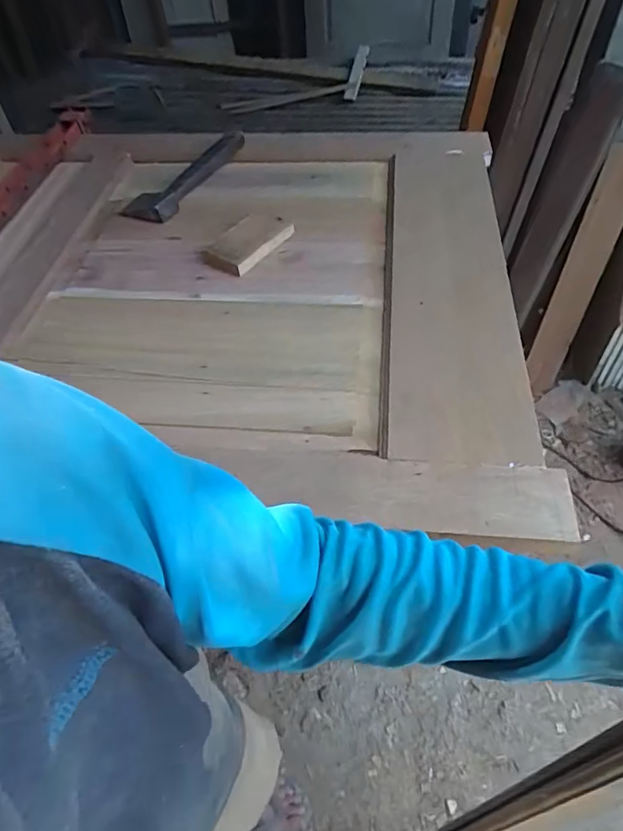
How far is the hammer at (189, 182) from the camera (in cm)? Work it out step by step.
Opposite edges: (125, 217), (242, 133)
True size across the line of sight ≈ 30.0 cm
Size in the image = √((242 - 125)² + (217 - 133)²) = 144 px
Focal length ≈ 510 px
Distance = focal length × true size / size in the image = 510 × 30.0 / 144 = 106.2 cm
